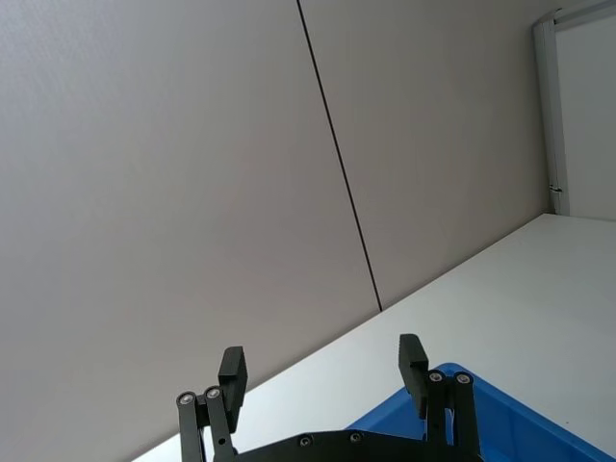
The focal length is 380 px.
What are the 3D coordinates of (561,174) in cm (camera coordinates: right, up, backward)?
(48.5, 9.7, -72.4)

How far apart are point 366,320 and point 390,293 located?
60 millimetres

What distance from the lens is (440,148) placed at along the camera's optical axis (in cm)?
62.1

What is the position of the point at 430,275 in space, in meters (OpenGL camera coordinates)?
(0.209, -0.087, -0.653)

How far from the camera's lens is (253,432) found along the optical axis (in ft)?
1.423

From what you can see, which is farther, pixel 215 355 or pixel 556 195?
pixel 556 195

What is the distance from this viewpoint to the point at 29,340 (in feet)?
1.270

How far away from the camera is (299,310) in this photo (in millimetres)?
538

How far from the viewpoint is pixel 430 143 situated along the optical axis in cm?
61.0

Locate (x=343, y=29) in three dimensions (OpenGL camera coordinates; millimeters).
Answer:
(45, 265, -511)

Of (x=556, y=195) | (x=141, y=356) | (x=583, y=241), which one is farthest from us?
(x=556, y=195)

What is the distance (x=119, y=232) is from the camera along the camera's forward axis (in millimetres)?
416

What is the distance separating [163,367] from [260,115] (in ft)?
1.083

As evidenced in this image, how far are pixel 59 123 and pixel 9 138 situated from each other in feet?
0.146

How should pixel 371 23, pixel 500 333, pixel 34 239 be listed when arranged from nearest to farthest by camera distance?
pixel 34 239, pixel 500 333, pixel 371 23

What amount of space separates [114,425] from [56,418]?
0.199 feet

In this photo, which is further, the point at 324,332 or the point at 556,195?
the point at 556,195

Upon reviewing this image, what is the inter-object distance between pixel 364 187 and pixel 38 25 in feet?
1.373

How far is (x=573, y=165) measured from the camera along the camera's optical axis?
69.6 cm

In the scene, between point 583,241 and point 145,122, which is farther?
point 583,241

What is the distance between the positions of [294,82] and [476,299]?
1.333 feet

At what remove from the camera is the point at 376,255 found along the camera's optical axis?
59.2 centimetres

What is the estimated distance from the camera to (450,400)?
148 mm
